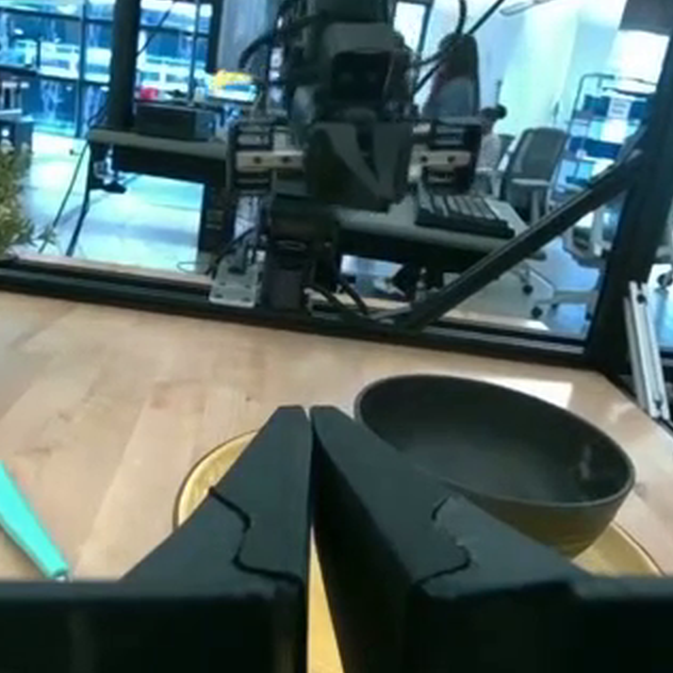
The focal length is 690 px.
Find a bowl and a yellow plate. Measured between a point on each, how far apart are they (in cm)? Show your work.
Bowl: at (501, 444), depth ~ 42.5 cm
Yellow plate: at (614, 559), depth ~ 39.3 cm
Offset across the image ~ 8.1 cm
Depth offset = 42.5 - 39.3 = 3.2 cm
Straight-line distance = sqrt(offset across the image**2 + depth offset**2) = sqrt(8.1**2 + 3.2**2) = 8.7 cm
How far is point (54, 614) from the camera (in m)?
0.035
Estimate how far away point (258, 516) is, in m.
0.069
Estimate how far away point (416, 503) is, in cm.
7.2
